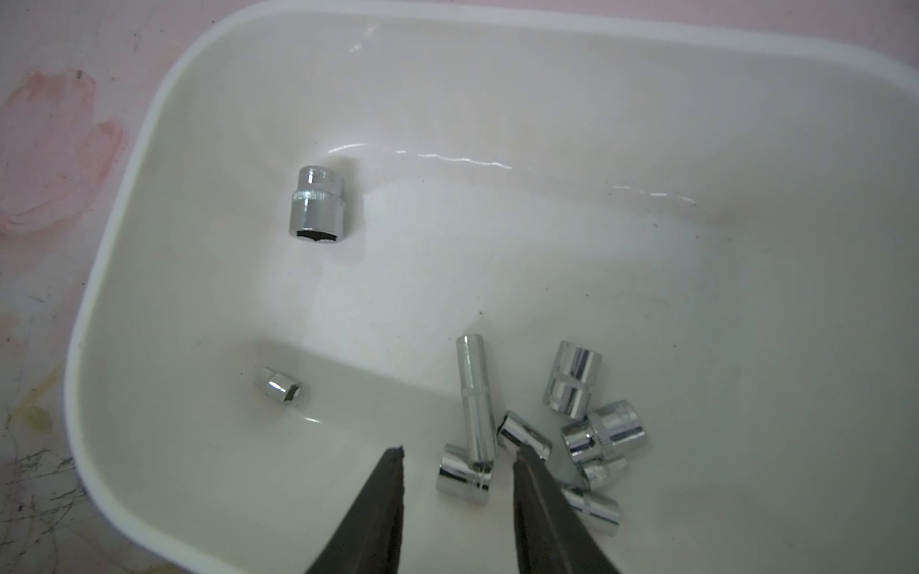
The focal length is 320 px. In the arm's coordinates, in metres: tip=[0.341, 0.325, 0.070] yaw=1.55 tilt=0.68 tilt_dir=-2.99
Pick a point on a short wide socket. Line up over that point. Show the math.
Short wide socket: at (464, 481)
Spot straight below the gripper: (470, 428)
Error right in the image ≈ -0.004 m
Error up in the image ≈ -0.022 m
Image right, in the arm's axes = (cos(yaw), sin(yaw)) = (cos(1.55), sin(1.55)) = (0.021, 1.000)
Image up, in the arm's axes = (-sin(yaw), cos(yaw)) = (-1.000, 0.021)
Move = error right × image right + error up × image up = -0.004 × (0.021, 1.000) + (-0.022) × (-1.000, 0.021) = (0.022, -0.004) m
Target = tip + move = (0.341, 0.325) + (0.022, -0.004) = (0.363, 0.321) m
Length of the move = √(0.022² + (-0.004)²) = 0.022 m
Lined up before the move (within 0.02 m)? 0.022 ≥ 0.02, so no
